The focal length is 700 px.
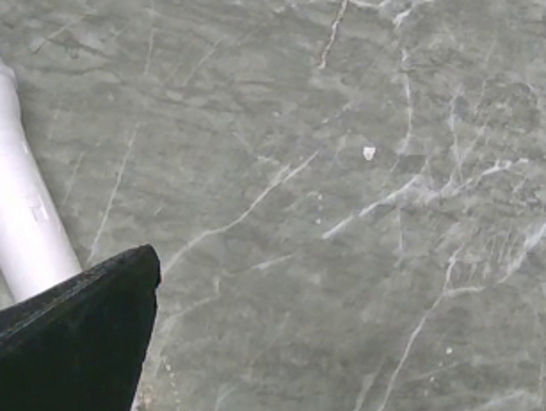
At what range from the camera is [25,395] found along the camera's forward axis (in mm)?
103

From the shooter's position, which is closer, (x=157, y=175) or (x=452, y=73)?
(x=157, y=175)

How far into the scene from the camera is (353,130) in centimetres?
45.5

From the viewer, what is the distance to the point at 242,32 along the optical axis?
463 mm

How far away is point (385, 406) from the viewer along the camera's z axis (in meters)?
0.393

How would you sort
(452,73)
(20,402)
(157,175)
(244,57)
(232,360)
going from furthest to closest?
(452,73) → (244,57) → (157,175) → (232,360) → (20,402)

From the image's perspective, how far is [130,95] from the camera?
1.407ft

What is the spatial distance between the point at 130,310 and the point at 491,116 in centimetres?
40.1

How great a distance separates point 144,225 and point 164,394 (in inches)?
3.64

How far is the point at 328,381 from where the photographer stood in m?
0.392

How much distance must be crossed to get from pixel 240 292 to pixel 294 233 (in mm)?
48

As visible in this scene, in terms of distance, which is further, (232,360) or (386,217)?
(386,217)

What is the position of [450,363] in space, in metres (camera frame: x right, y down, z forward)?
(0.107, 0.095, 0.410)

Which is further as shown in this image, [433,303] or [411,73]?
[411,73]

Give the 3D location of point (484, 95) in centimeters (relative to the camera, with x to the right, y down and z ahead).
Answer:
(15.4, -8.1, 49.1)

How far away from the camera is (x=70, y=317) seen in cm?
11.5

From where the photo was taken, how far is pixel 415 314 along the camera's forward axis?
1.370 feet

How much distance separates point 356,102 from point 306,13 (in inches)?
2.90

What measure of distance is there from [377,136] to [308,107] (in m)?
0.050

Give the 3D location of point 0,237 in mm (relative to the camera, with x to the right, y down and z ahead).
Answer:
(-128, 15, 355)

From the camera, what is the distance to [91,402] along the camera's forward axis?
0.406 feet

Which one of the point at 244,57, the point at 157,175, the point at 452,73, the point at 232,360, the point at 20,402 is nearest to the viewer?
the point at 20,402

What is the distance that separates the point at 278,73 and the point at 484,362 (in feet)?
0.738
